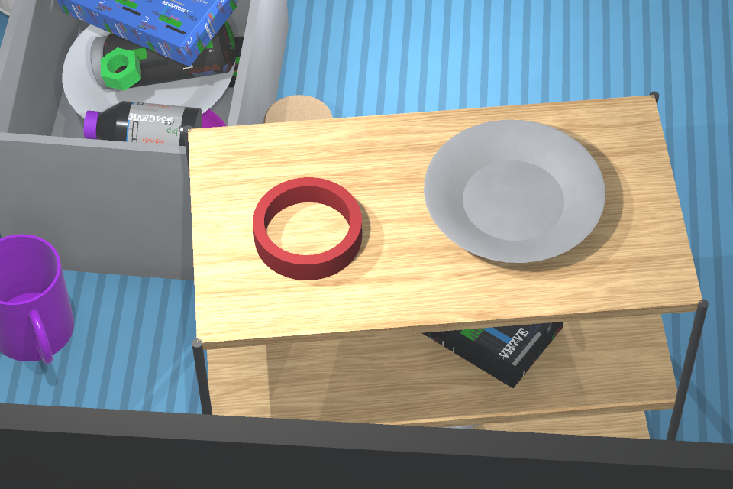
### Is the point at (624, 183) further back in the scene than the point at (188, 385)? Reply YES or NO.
NO

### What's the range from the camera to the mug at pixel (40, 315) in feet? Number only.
6.4

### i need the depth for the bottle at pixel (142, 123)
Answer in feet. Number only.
6.5

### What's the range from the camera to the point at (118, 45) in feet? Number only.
6.8

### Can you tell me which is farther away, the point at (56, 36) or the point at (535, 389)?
point at (56, 36)

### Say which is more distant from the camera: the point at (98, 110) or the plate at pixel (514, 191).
point at (98, 110)

